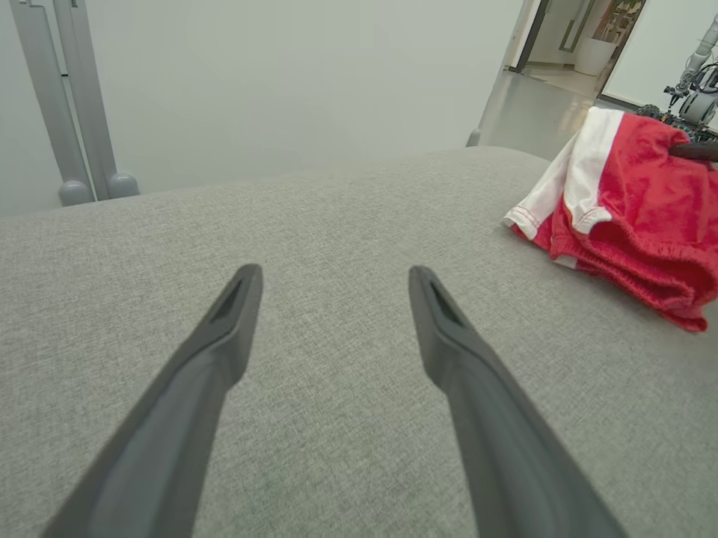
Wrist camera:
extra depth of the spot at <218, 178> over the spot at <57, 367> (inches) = 19.6
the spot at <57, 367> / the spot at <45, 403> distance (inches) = 0.7
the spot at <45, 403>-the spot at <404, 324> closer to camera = spot at <45, 403>
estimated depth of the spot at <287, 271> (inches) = 9.0
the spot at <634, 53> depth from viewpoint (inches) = 116.7
